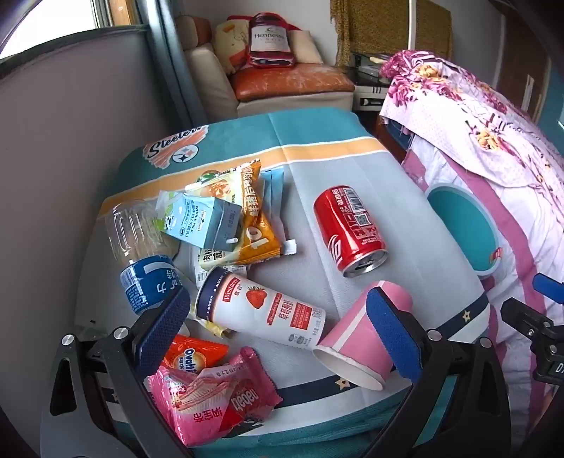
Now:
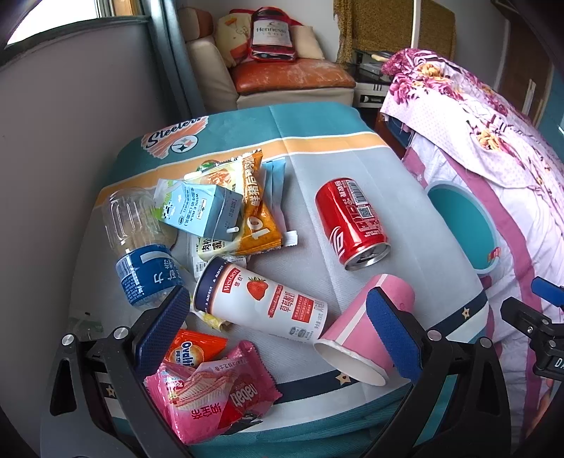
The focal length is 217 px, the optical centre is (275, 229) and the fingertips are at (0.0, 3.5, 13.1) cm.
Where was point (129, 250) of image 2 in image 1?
[133, 261]
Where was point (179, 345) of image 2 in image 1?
[182, 352]
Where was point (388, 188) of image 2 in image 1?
[387, 194]
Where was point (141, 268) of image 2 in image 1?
[145, 278]
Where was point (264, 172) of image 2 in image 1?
[263, 182]
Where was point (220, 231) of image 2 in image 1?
[220, 242]
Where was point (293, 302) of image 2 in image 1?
[292, 309]
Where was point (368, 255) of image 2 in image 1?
[366, 262]
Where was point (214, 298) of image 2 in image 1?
[215, 307]
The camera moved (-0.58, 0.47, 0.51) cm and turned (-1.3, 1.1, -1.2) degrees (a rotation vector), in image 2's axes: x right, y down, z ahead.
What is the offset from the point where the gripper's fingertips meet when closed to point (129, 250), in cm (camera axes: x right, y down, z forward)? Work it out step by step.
Same point in image 1: (133, 261)
Lens distortion: too large to triangulate
Depth by eye ≈ 18.2 cm
Right of the camera ≈ -14.8 cm
Down from the camera ≈ 2.1 cm
From the fingertips = (right, down, depth) - fingertips = (-14.8, 2.1, 18.2) - (0.0, 3.5, 13.1) = (-14.8, -1.4, 5.1) cm
Between the fingers? no
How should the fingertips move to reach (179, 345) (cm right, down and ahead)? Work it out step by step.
Same point in image 1: (182, 352)
Lens distortion: too large to triangulate
Depth by eye ≈ 15.6 cm
Right of the camera ≈ -8.4 cm
Down from the camera ≈ 10.2 cm
From the fingertips = (right, down, depth) - fingertips = (-8.4, 10.2, 15.6) - (0.0, 3.5, 13.1) = (-8.4, 6.7, 2.5) cm
Between the fingers? no
